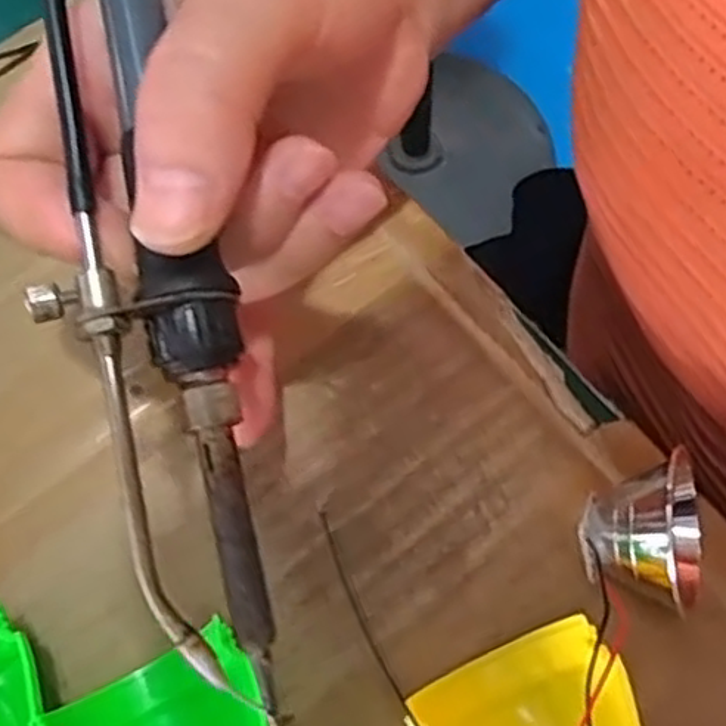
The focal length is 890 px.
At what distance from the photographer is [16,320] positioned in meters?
0.284

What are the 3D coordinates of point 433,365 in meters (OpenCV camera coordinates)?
(0.021, 0.001, 0.271)

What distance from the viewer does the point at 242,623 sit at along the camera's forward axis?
175 millimetres

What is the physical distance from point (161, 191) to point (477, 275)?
0.450 feet

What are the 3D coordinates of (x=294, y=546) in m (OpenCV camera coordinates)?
(-0.019, 0.052, 0.254)

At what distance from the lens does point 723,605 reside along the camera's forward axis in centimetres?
24.3

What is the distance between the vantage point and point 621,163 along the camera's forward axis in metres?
0.243

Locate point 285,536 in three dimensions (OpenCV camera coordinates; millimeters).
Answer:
(-22, 49, 255)

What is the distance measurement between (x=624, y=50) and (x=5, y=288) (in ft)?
0.666

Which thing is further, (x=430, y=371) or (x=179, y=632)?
(x=430, y=371)

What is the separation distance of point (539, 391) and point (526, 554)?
0.049 m

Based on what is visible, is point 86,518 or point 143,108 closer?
point 143,108

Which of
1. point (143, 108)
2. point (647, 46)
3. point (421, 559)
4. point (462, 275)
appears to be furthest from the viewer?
point (462, 275)

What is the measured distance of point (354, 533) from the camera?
0.254m

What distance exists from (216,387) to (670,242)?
0.131m

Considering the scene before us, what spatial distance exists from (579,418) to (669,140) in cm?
8.5

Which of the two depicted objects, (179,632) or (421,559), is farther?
(421,559)

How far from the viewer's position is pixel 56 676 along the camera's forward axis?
242 mm

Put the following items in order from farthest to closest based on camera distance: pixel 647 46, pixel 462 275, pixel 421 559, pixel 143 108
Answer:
pixel 462 275, pixel 421 559, pixel 647 46, pixel 143 108

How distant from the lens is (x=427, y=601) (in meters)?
0.247

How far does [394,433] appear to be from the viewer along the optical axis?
0.264 meters

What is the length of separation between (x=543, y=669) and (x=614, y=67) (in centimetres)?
16.0

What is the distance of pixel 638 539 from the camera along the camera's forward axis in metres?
0.227
